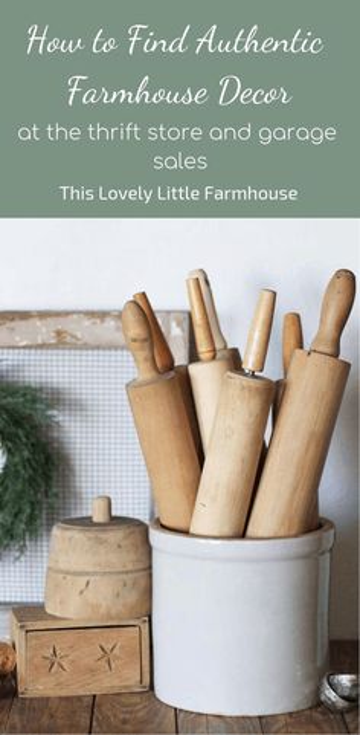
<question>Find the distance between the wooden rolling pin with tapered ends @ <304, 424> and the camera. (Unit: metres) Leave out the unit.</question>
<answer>2.1</answer>
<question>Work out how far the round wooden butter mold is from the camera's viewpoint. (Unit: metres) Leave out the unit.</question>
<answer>2.1</answer>
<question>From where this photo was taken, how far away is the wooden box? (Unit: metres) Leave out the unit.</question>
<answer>2.1</answer>
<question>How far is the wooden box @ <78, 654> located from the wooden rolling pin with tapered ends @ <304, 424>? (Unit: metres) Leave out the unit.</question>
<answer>0.4</answer>
